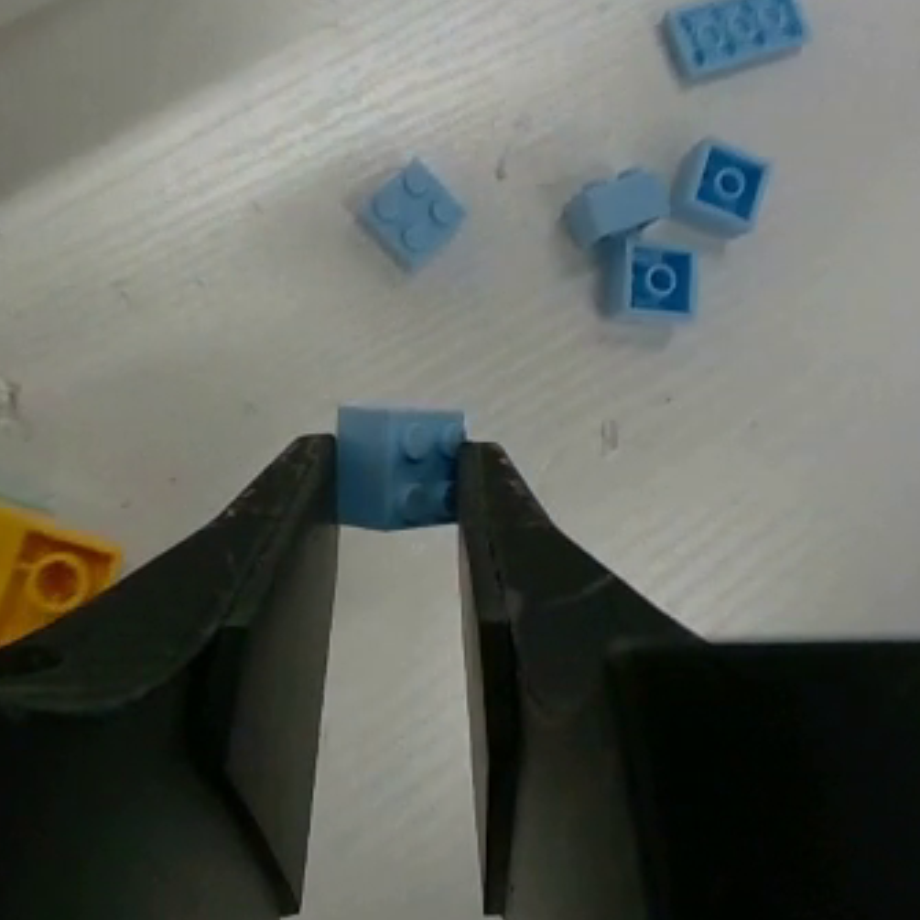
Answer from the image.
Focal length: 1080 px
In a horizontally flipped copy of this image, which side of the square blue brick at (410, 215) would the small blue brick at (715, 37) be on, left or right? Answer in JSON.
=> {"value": "left"}
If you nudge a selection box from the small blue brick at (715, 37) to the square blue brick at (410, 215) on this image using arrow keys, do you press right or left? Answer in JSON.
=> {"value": "left"}
